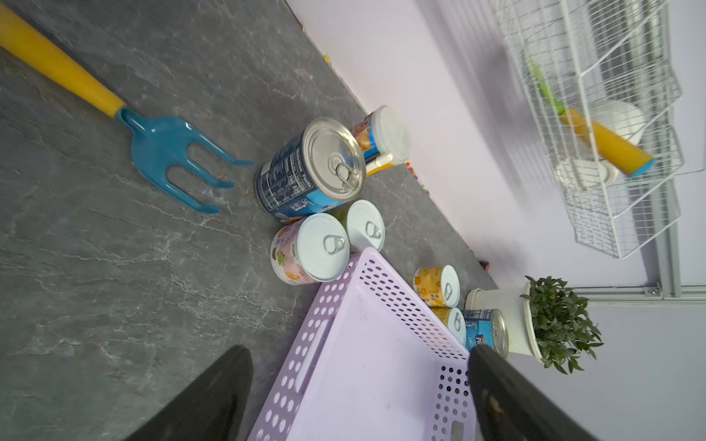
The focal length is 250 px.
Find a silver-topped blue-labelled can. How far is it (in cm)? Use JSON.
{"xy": [312, 176], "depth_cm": 23.8}
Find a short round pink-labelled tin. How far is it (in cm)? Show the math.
Pixel: (310, 248)
Opposite edges: (272, 266), (347, 238)
Span in pixels = √((347 − 272)² + (266 − 238)²) = 80 px
Physical span ≈ 9.5 cm
Distance = focal length × physical span ÷ span in pixels = 250 × 9.5 ÷ 80 = 29.7 cm
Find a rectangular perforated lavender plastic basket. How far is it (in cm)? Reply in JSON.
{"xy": [373, 379], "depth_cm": 37.1}
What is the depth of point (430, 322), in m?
0.387
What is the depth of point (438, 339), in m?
0.423
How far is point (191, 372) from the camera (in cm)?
22.9
